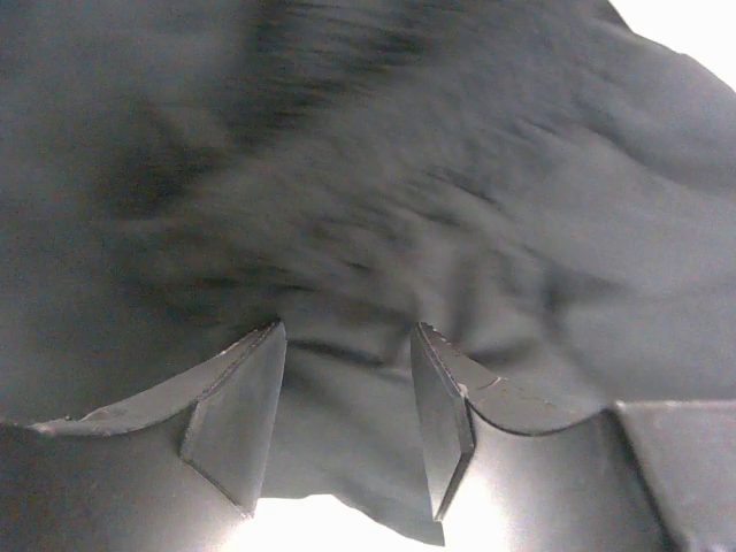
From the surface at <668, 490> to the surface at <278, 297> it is 5.3 inches.
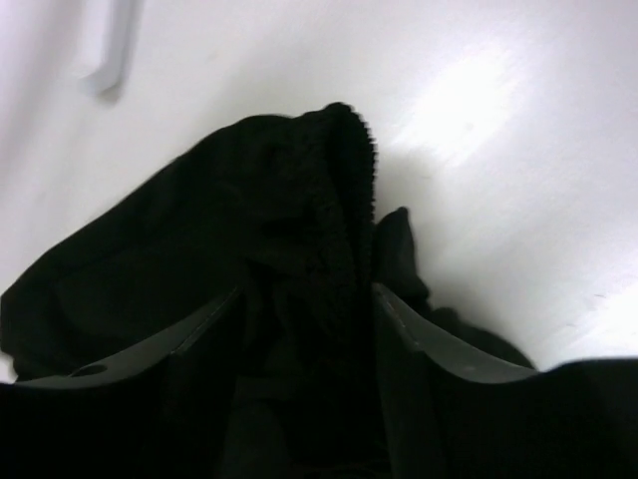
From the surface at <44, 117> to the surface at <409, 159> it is 12.7 inches.
